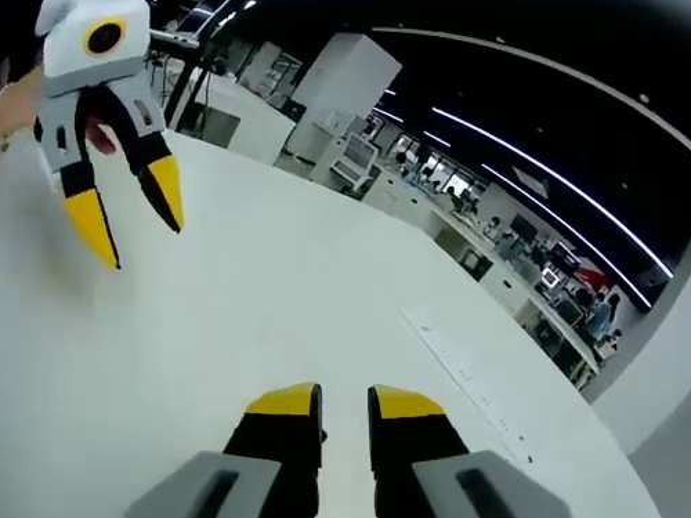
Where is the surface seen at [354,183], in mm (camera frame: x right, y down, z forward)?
(102, -880, 3303)

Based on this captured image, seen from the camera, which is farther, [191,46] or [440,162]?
[440,162]

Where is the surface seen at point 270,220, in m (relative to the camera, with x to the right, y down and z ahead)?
(-0.104, -0.054, 0.393)

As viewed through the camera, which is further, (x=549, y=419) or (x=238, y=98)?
(x=238, y=98)

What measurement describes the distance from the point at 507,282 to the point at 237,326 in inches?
89.62

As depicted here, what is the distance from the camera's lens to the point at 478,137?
454.8 centimetres

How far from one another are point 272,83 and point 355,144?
2929 millimetres

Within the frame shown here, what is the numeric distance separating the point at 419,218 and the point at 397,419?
2.838 metres

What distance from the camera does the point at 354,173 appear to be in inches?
130.77

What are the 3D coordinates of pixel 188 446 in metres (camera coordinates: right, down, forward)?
(-0.082, 0.098, 0.113)

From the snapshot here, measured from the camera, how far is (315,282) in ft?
1.064

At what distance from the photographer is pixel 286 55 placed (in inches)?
181.81

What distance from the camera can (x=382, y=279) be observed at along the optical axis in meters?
0.444

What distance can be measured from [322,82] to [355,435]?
16.217ft

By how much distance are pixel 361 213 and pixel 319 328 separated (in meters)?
0.511

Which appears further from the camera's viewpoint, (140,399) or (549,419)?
(549,419)

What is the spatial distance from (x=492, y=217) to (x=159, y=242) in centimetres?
527.4

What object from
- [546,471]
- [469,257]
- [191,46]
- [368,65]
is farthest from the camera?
[368,65]

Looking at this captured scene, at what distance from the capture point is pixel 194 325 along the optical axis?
0.596 ft

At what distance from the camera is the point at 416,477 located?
5.5 centimetres

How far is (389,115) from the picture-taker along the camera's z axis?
5102mm

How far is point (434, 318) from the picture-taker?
1.401 ft

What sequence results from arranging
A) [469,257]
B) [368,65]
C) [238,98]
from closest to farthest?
[238,98], [469,257], [368,65]
